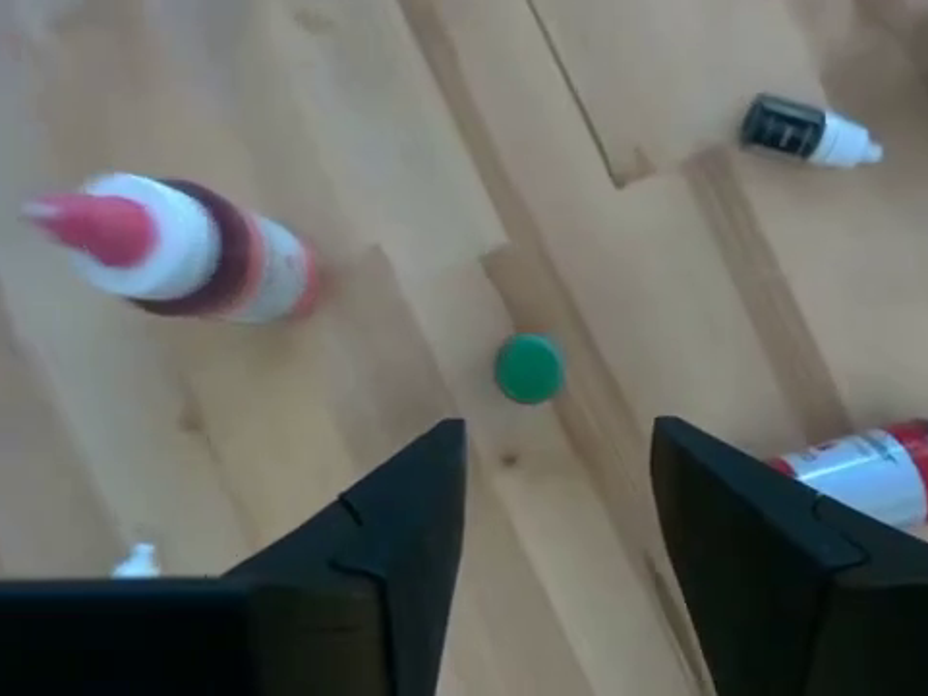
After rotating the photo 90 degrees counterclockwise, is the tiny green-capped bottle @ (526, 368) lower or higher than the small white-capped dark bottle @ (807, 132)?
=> Lower.
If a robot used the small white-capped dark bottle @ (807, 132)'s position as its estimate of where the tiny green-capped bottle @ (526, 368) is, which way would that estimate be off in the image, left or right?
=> Right.
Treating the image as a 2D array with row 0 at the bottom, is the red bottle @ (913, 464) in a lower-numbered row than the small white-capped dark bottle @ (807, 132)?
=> Yes.
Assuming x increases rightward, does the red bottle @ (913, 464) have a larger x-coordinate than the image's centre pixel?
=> Yes.
